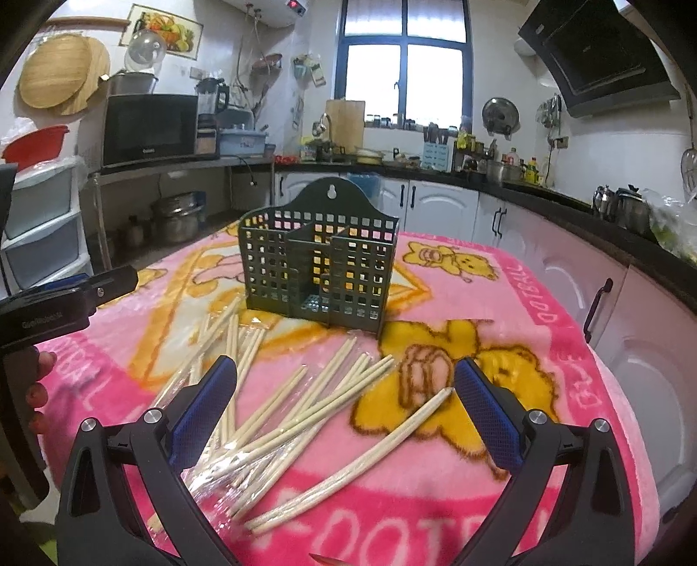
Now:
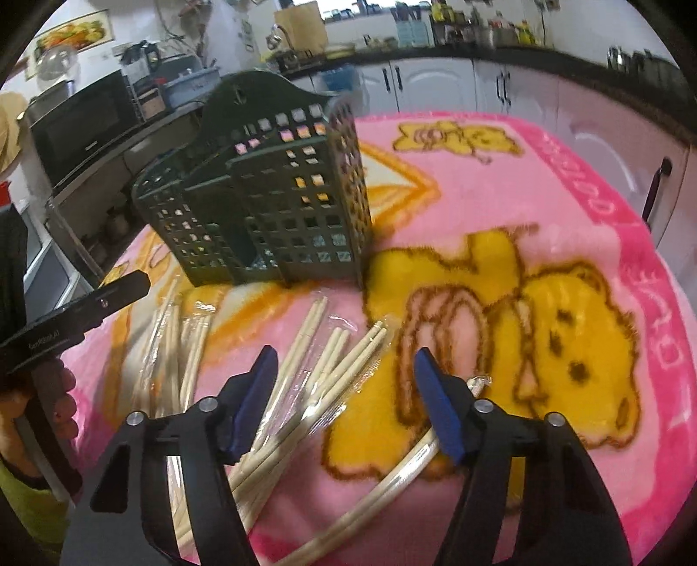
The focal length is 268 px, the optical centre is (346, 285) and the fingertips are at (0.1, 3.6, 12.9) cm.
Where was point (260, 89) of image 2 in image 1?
[347, 193]
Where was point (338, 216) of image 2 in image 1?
[381, 289]
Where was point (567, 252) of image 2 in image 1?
[510, 338]
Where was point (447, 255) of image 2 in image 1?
[434, 329]
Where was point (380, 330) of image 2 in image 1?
[390, 359]
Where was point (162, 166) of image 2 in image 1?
[260, 212]
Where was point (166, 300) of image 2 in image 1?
[228, 309]
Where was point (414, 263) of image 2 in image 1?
[414, 329]
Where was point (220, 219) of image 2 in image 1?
[301, 268]
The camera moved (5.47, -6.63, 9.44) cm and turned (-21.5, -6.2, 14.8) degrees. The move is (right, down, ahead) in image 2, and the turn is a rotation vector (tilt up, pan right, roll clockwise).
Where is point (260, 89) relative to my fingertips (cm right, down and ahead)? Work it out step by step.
Match in image 1: (347, 193)
Lens distortion: too large to triangulate
Estimated depth ≈ 15.4 cm
Right of the camera ≈ -6.5 cm
Down from the camera ≈ -14.9 cm
Offset = (right, down, depth) − fingertips = (-6.5, -14.9, 15.4) − (0.1, 3.6, 12.9) = (-6.6, -18.5, 2.5) cm
If I closed now, would that point be between the fingertips? no
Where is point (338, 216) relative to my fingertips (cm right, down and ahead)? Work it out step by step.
Match in image 1: (381, 289)
Lens distortion: small
Without the rotation = (381, 289) rotated by (21.5, 6.2, -14.8) degrees = (401, 170)
Parallax in x = 401 − 338 = 63 px
Pixels from centre = 401 − 346 = 55 px
Depth = (focal length × move right − pixels from centre × move ahead) ÷ parallax = (268 × 5.47 − 55 × 9.44) ÷ 63 = (1465.96 − 519.2) ÷ 63 = 946.76 ÷ 63 = 15.0 cm
Right of the camera = (x − centre x) × depth ÷ focal length = (338 − 346) × 15.0 ÷ 268 = -0.4 cm
Down from the camera = (y − centre y) × depth ÷ focal length = (216 − 285) × 15.0 ÷ 268 = -3.9 cm
Offset = (right, down, depth) − fingertips = (-0.4, -3.9, 15.0) − (0.1, 3.6, 12.9) = (-0.5, -7.5, 2.1) cm
If I closed now, would that point be between the fingertips? no
